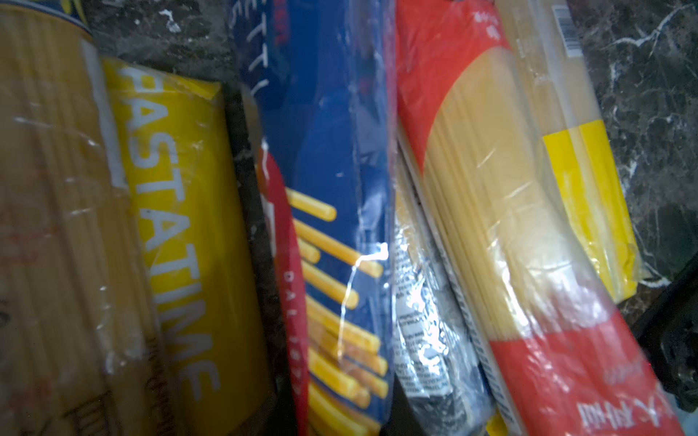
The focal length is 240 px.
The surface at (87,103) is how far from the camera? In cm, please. 7.9 centimetres
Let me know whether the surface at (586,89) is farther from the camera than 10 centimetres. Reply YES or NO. YES
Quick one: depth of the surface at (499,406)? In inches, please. 4.7 inches
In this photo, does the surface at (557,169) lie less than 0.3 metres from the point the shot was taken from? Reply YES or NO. YES
